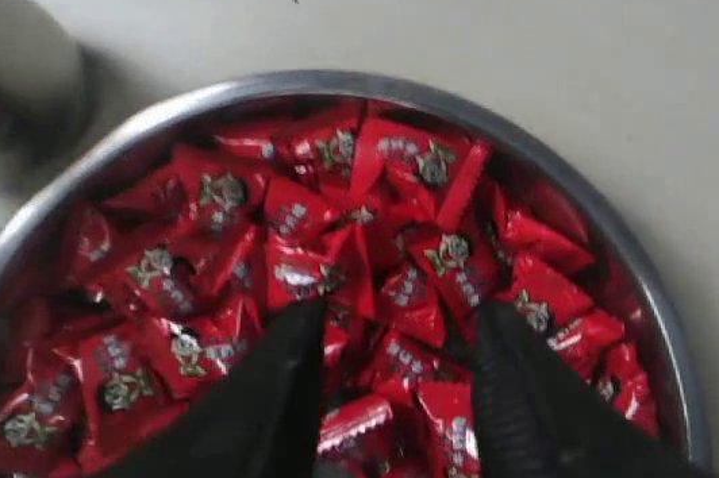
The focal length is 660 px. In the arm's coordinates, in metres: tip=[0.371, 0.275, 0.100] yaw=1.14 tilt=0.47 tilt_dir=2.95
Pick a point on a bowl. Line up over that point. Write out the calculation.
Bowl: pixel (626, 285)
Going straight down, the gripper lands at: (432, 297)
Error right in the picture ~ 0.060 m
Error up in the picture ~ 0.007 m
Picture right, in the arm's axes = (cos(yaw), sin(yaw)) = (cos(1.14), sin(1.14)) = (0.418, 0.909)
Picture up, in the arm's axes = (-sin(yaw), cos(yaw)) = (-0.909, 0.418)
Move = error right * picture right + error up * picture up = 0.060 * (0.418, 0.909) + 0.007 * (-0.909, 0.418) = (0.019, 0.057) m
New position = tip + move = (0.371, 0.275) + (0.019, 0.057) = (0.390, 0.332) m
Distance to move = sqrt(0.019**2 + 0.057**2) = 0.060 m
Lined up before the move (within 0.02 m)? 0.060 >= 0.02, so no
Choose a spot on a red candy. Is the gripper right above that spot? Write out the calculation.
Red candy: pixel (542, 293)
Going straight down, the gripper lands at: (432, 297)
Error right in the picture ~ 0.035 m
Error up in the picture ~ 0.002 m
Picture right, in the arm's axes = (cos(yaw), sin(yaw)) = (cos(1.14), sin(1.14)) = (0.418, 0.909)
Picture up, in the arm's axes = (-sin(yaw), cos(yaw)) = (-0.909, 0.418)
Move = error right * picture right + error up * picture up = 0.035 * (0.418, 0.909) + 0.002 * (-0.909, 0.418) = (0.013, 0.033) m
New position = tip + move = (0.371, 0.275) + (0.013, 0.033) = (0.384, 0.308) m
Distance to move = sqrt(0.013**2 + 0.033**2) = 0.035 m
Lined up (within 0.02 m)? 0.035 >= 0.02, so no
